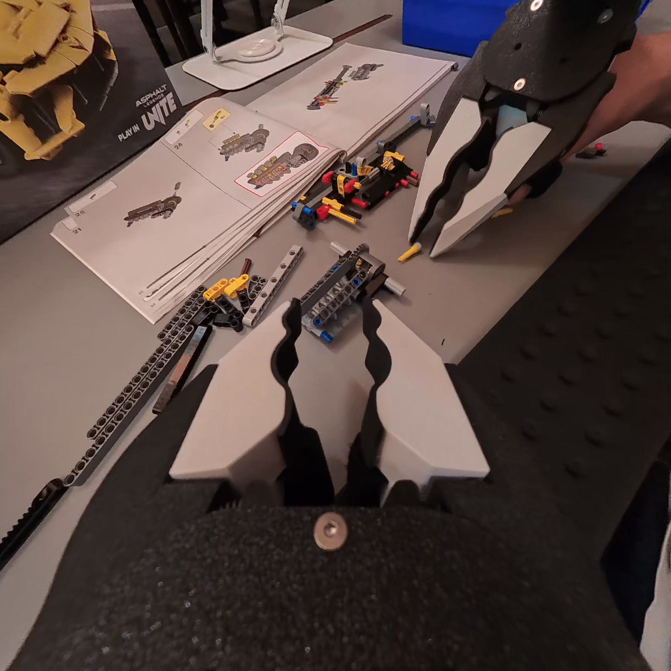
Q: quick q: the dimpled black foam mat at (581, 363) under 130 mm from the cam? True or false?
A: false
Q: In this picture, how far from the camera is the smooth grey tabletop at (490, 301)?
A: 214 mm
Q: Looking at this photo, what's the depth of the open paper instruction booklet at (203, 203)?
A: 292 mm
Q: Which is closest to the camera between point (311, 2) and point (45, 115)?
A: point (45, 115)
